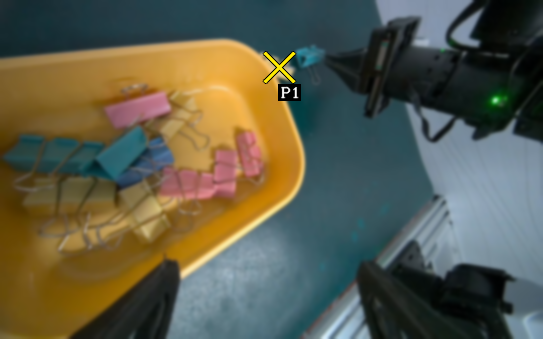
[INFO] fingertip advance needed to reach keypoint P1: 0.234 metres
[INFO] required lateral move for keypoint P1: right
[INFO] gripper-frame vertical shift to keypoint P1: up: 0.081 metres
